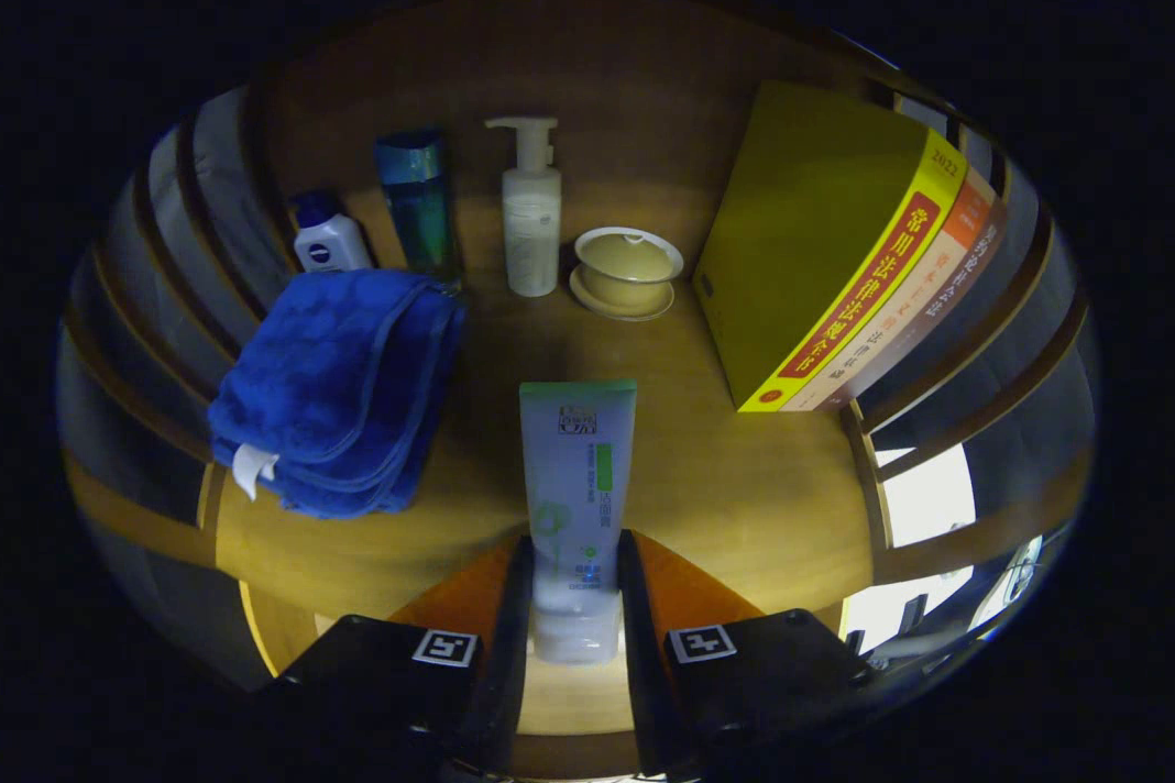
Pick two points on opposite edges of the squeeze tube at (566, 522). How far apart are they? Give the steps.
Real span ≈ 3.4 cm
Opposite edges: (529, 522), (622, 522)
Apparent span = 622 - 529 = 93 px
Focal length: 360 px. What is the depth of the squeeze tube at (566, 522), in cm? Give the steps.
Depth = focal length · real span / apparent span = 360 · 3.4 / 93 = 13.2 cm
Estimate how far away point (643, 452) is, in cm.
22.4
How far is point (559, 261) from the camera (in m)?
0.31
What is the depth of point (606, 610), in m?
0.13
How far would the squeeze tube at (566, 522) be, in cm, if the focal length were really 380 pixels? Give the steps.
Depth = focal length · real span / apparent span = 380 · 3.4 / 93 = 13.9 cm
